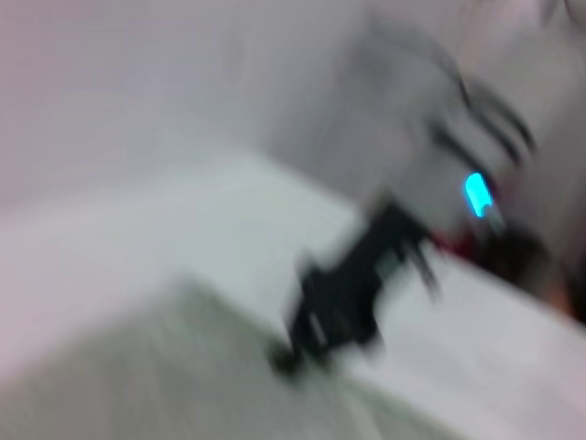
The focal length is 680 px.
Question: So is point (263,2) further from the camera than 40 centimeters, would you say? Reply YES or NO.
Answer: YES

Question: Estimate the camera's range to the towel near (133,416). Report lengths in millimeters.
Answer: 368 millimeters

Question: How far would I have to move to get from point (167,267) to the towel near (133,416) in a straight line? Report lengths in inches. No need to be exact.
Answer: 8 inches

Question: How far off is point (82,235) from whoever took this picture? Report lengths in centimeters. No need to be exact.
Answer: 55 centimeters

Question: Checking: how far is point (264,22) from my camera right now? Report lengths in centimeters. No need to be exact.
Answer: 74 centimeters

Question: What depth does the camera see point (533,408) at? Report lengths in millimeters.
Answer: 563 millimeters

